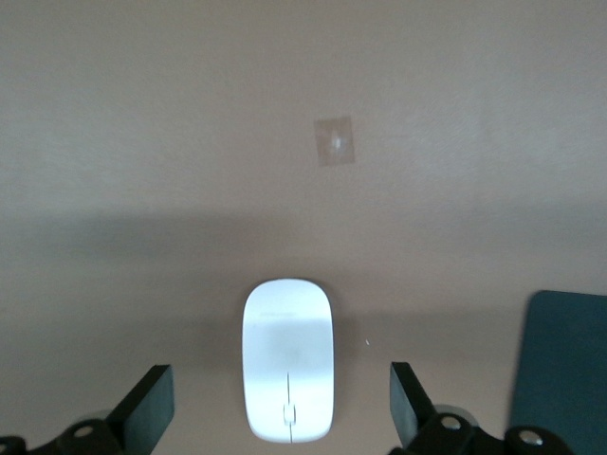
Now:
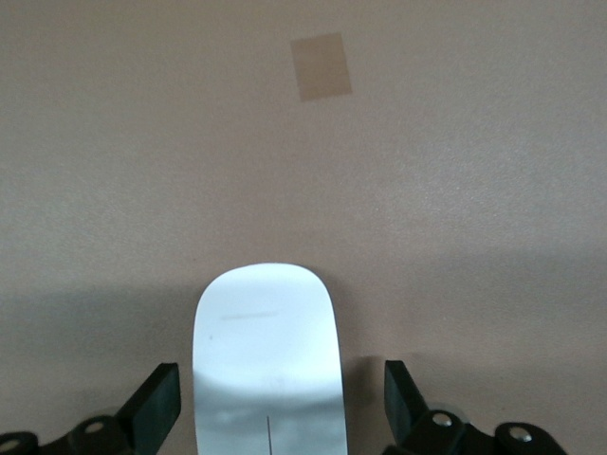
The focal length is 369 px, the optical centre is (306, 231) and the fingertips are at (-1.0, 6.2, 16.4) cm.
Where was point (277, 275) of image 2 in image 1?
[296, 288]
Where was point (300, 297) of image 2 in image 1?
[310, 304]
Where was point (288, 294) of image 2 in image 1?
[303, 300]
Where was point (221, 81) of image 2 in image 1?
[262, 148]
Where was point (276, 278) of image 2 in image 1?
[296, 289]
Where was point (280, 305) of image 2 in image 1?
[298, 309]
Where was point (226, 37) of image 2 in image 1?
[267, 115]
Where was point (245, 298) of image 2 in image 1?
[276, 301]
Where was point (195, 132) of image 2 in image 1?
[242, 182]
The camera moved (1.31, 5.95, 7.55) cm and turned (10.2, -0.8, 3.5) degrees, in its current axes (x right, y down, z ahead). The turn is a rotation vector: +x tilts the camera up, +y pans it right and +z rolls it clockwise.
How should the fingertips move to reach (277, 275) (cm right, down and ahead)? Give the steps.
In image 1: (296, 288)
Lens distortion: small
Without the rotation = (296, 288) rotated by (-10.2, 0.8, -3.5) degrees = (307, 358)
Parallax in y = 358 - 275 = 83 px
Pixels from centre = 358 - 231 = 127 px
Depth = (focal length × move down - pixels from centre × move ahead) / parallax = (369 × 5.95 - 127 × 7.55) / 83 = (2195.55 - 958.85) / 83 = 1236.7 / 83 = 14.9 cm
Right of the camera = (x - centre x) × depth / focal length = (277 - 306) × 14.9 / 369 = -1.2 cm
Down from the camera = (y - centre y) × depth / focal length = (275 - 231) × 14.9 / 369 = 1.8 cm
From the fingertips = (right, down, depth) - fingertips = (-1.2, 1.8, 14.9) - (-1.0, 6.2, 16.4) = (-0.2, -4.4, -1.5) cm
Would closing now pinch that exact spot? no
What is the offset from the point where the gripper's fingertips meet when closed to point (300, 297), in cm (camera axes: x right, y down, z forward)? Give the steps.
In image 1: (310, 304)
Lens distortion: small
Without the rotation = (310, 304) rotated by (-10.2, 0.8, -3.5) degrees = (322, 375)
Parallax in y = 375 - 297 = 78 px
Pixels from centre = 375 - 231 = 144 px
Depth = (focal length × move down - pixels from centre × move ahead) / parallax = (369 × 5.95 - 144 × 7.55) / 78 = (2195.55 - 1087.2) / 78 = 1108.35 / 78 = 14.2 cm
Right of the camera = (x - centre x) × depth / focal length = (300 - 306) × 14.2 / 369 = -0.2 cm
Down from the camera = (y - centre y) × depth / focal length = (297 - 231) × 14.2 / 369 = 2.5 cm
From the fingertips = (right, down, depth) - fingertips = (-0.2, 2.5, 14.2) - (-1.0, 6.2, 16.4) = (0.8, -3.7, -2.2) cm
Would closing now pinch that exact spot? no
